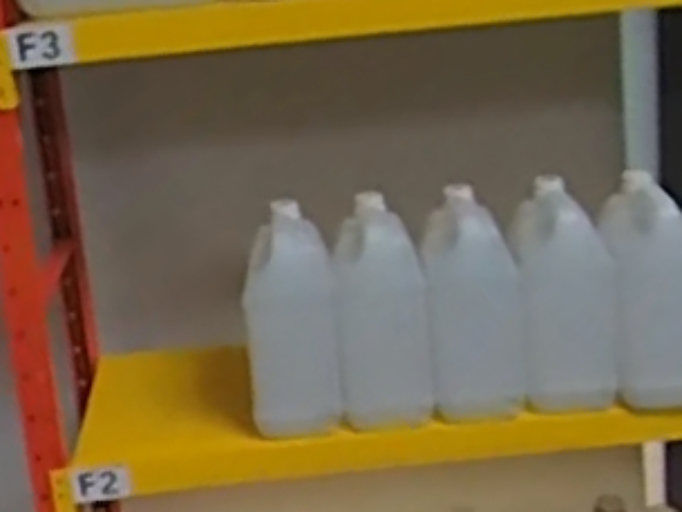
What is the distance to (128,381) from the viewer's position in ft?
6.069

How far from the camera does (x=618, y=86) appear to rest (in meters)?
2.205

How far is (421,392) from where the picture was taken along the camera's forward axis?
5.805 ft

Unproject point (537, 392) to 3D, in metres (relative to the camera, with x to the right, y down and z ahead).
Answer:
(0.273, 0.189, 1.785)

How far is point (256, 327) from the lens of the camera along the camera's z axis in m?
1.739

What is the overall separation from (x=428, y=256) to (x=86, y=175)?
2.546 ft

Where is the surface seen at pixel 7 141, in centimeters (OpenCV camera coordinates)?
(-43.1, -14.7, 161.7)

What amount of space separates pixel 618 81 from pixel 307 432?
0.870 metres

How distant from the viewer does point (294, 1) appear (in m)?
1.705

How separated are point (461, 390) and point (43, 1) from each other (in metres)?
0.772

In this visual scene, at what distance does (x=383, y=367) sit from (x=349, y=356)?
0.050 metres

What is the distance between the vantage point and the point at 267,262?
1.691 meters

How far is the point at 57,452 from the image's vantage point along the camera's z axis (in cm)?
174.9

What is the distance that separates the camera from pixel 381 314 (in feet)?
5.690

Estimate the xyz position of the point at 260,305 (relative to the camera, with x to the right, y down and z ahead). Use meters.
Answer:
(-0.110, 0.067, 1.721)

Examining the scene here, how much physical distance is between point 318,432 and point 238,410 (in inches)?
4.67

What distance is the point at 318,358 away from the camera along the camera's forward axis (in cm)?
173.8

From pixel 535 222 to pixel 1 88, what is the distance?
73.3 cm
